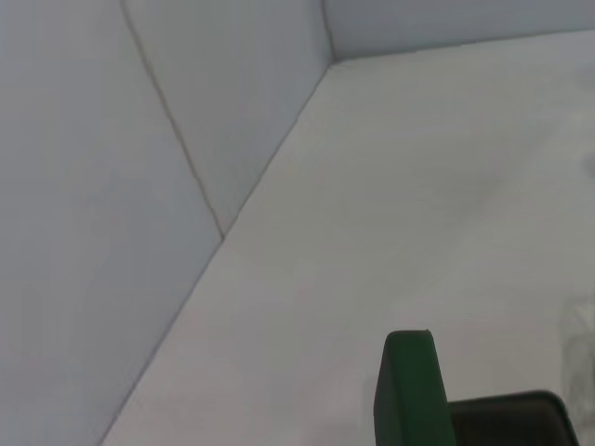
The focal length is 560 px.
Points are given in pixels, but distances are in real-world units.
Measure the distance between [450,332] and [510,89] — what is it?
34.3 cm

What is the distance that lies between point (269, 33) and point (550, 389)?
0.45 m

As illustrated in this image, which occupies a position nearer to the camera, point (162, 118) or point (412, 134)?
point (162, 118)

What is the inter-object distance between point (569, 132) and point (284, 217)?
0.27 m

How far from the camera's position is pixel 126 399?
1.316ft

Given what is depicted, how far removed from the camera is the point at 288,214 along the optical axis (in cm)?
53.3

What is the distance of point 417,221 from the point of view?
47.5 centimetres

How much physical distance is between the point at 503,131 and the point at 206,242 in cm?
30.2

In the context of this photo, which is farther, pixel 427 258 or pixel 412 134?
pixel 412 134

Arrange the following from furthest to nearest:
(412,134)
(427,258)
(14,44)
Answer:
(412,134) → (427,258) → (14,44)

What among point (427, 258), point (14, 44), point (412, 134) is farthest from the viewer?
point (412, 134)

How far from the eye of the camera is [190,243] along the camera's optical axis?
0.47 m

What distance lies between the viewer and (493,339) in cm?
36.3

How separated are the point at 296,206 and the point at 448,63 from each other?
0.30 metres

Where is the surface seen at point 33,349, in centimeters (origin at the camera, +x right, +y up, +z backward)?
(-14.9, -7.2, -32.9)

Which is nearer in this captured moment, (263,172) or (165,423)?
(165,423)

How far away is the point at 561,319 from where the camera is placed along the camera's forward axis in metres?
0.36

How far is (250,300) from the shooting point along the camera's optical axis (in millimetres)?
452

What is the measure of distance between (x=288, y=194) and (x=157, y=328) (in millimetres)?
194

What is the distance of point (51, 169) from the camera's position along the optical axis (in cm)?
34.4

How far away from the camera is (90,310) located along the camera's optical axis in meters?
0.37

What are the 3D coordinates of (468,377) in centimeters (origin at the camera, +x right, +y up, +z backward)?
(10.7, -9.3, -34.6)

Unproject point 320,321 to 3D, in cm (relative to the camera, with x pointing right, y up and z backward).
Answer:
(2.1, -7.1, -41.3)
